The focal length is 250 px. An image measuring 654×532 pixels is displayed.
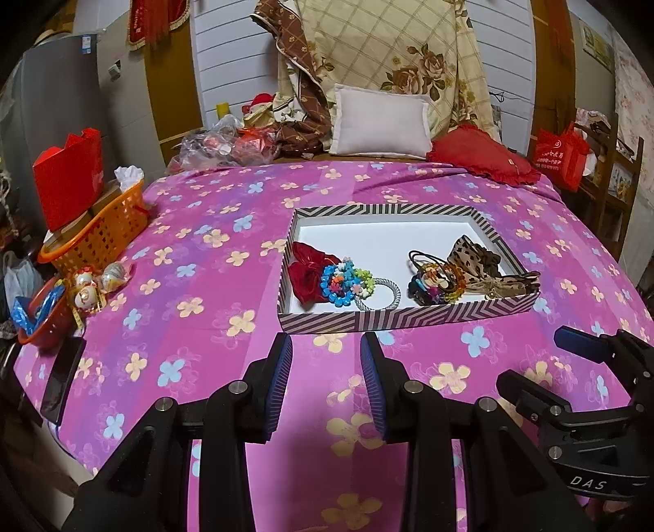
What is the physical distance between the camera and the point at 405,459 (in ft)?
0.531

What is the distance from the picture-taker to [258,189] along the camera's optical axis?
581mm

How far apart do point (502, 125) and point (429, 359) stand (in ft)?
4.383

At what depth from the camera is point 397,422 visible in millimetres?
63

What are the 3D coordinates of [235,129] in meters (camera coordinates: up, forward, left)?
(0.614, 0.882, 0.390)

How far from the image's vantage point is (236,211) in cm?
50.8

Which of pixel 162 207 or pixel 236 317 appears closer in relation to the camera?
pixel 236 317

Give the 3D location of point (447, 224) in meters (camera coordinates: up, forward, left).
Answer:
(0.091, 0.416, -0.220)

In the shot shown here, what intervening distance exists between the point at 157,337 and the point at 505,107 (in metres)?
1.543

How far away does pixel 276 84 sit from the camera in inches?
36.02

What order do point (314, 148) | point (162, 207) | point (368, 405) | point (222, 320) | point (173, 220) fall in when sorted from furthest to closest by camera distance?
1. point (314, 148)
2. point (162, 207)
3. point (173, 220)
4. point (222, 320)
5. point (368, 405)

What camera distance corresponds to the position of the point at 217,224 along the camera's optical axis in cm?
47.2

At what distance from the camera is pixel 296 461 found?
0.168 meters

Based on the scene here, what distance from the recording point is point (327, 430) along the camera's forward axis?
18.9cm

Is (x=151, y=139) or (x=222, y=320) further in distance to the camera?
(x=151, y=139)

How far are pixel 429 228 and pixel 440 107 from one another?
845 mm

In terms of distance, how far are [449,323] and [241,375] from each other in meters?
0.237

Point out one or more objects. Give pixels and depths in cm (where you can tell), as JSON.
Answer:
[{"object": "striped box", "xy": [403, 319], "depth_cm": 25.2}, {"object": "dark phone", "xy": [63, 378]}, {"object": "red bow", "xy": [309, 274], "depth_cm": 29.7}, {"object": "red bowl", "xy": [41, 315]}, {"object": "silver ring bracelet", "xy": [382, 293]}, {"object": "leopard scrunchie", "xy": [474, 255], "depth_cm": 28.7}]
